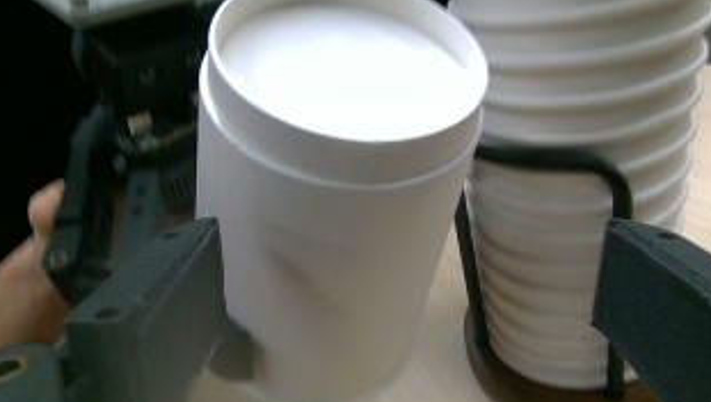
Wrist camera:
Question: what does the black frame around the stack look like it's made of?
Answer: Metal wire

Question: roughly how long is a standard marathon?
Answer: About 42 km

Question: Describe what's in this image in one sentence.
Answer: An upside-down white cup sits between dark gripper jaws, with a stack of white cups in a black wire holder beside it and part of a hand and another dark mechanism at the left.

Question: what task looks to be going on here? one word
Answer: Stacking

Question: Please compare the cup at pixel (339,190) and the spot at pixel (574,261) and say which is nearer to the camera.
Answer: the cup at pixel (339,190)

